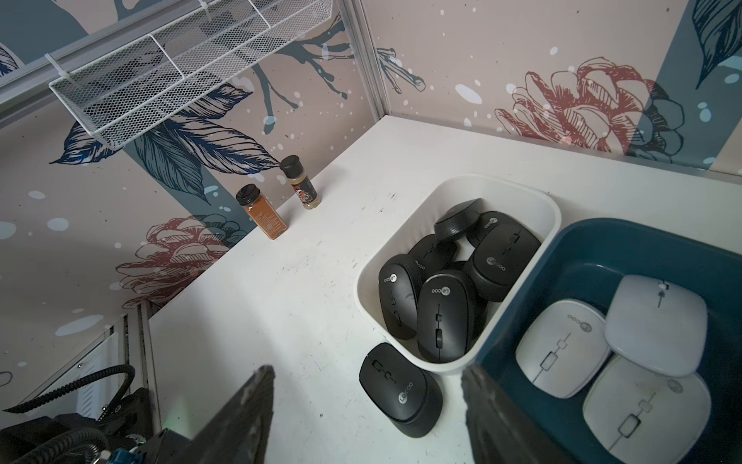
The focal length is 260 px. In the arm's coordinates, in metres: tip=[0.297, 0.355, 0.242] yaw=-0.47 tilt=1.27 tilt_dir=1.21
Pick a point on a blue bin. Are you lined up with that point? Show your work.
Blue bin: at (599, 250)
Spot straight below the gripper: (447, 459)
Error right in the image: about 0.202 m
Error up in the image: about 0.159 m
Image right, in the arm's axes = (cos(yaw), sin(yaw)) = (cos(-0.47), sin(-0.47)) = (0.892, -0.453)
Image up, in the arm's axes = (-sin(yaw), cos(yaw)) = (0.453, 0.892)
Move = error right * image right + error up * image up = 0.202 * (0.892, -0.453) + 0.159 * (0.453, 0.892) = (0.252, 0.050) m
New position = tip + move = (0.297, 0.355) + (0.252, 0.050) = (0.549, 0.405) m
Distance to move = sqrt(0.252^2 + 0.050^2) = 0.257 m
Lined up (within 0.02 m)? 0.257 >= 0.02, so no
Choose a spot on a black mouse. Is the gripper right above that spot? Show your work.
Black mouse: at (403, 390)
Spot straight below the gripper: (447, 459)
Error right in the image: about -0.031 m
Error up in the image: about 0.049 m
Image right, in the arm's axes = (cos(yaw), sin(yaw)) = (cos(-0.47), sin(-0.47)) = (0.892, -0.453)
Image up, in the arm's axes = (-sin(yaw), cos(yaw)) = (0.453, 0.892)
Move = error right * image right + error up * image up = -0.031 * (0.892, -0.453) + 0.049 * (0.453, 0.892) = (-0.005, 0.058) m
New position = tip + move = (0.297, 0.355) + (-0.005, 0.058) = (0.292, 0.413) m
Distance to move = sqrt((-0.005)^2 + 0.058^2) = 0.058 m
Lined up (within 0.02 m)? 0.058 >= 0.02, so no
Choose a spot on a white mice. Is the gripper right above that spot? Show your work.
White mice: at (562, 350)
Spot straight below the gripper: (447, 459)
Error right in the image: about 0.125 m
Error up in the image: about 0.068 m
Image right, in the arm's axes = (cos(yaw), sin(yaw)) = (cos(-0.47), sin(-0.47)) = (0.892, -0.453)
Image up, in the arm's axes = (-sin(yaw), cos(yaw)) = (0.453, 0.892)
Move = error right * image right + error up * image up = 0.125 * (0.892, -0.453) + 0.068 * (0.453, 0.892) = (0.142, 0.004) m
New position = tip + move = (0.297, 0.355) + (0.142, 0.004) = (0.439, 0.359) m
Distance to move = sqrt(0.142^2 + 0.004^2) = 0.142 m
Lined up (within 0.02 m)? 0.142 >= 0.02, so no
